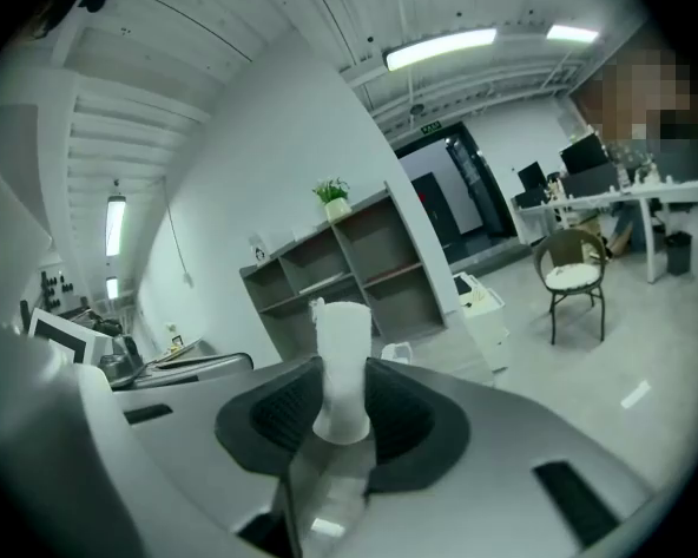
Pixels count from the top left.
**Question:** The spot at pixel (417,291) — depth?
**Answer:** 0.72 m

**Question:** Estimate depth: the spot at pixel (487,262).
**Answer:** 2.47 m

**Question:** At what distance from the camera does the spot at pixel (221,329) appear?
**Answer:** 1.22 m

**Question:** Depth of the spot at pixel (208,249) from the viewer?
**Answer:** 1.08 m

